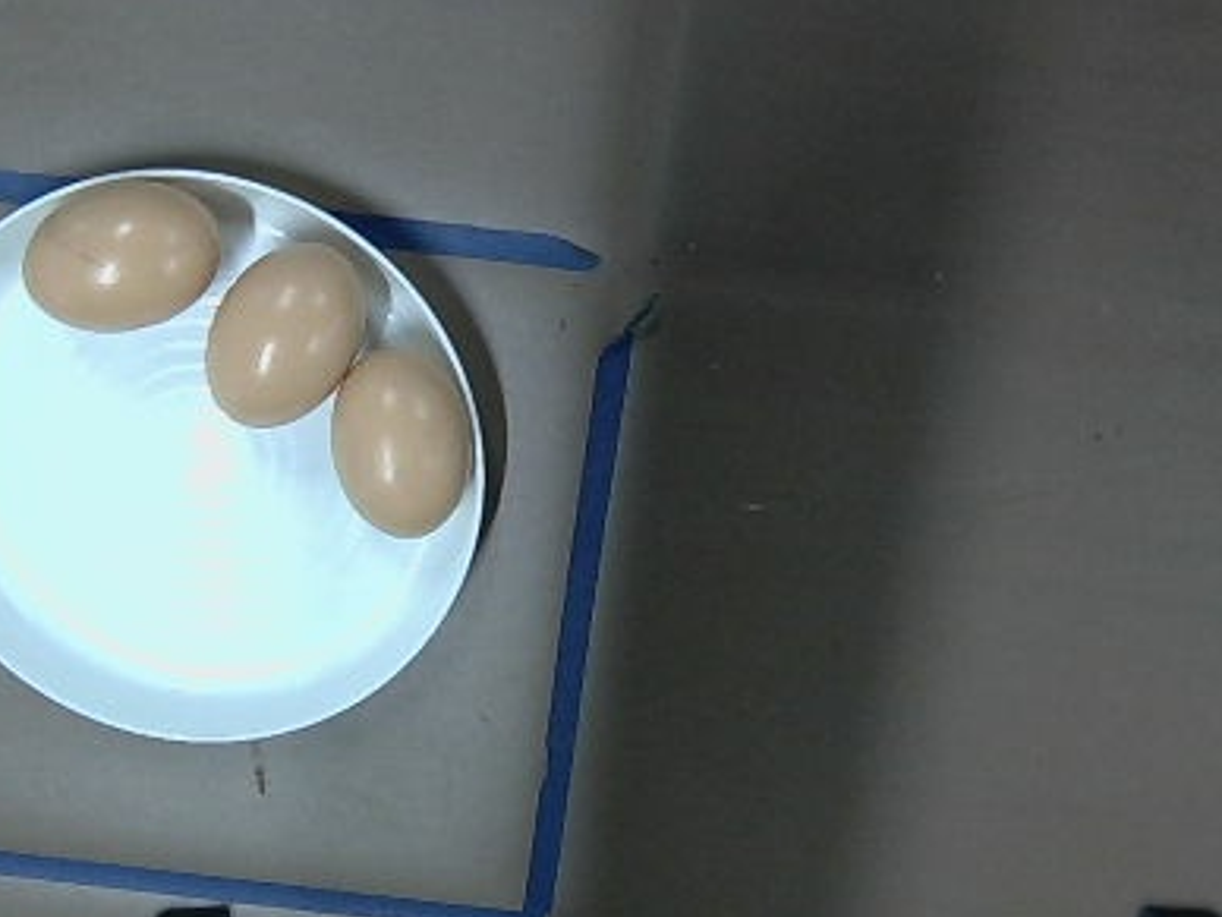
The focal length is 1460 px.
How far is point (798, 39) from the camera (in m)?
0.419
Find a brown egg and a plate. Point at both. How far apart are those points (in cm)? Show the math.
Brown egg: pixel (121, 256), depth ≈ 40.9 cm
Plate: pixel (168, 565), depth ≈ 47.2 cm
Difference across the image ≈ 9.1 cm
Depth difference = 47.2 − 40.9 = 6.3 cm
Straight-line distance = √(difference across the image² + depth difference²) = √(9.1² + 6.3²) = 11.1 cm
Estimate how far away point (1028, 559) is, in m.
0.462
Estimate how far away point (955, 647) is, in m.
0.472
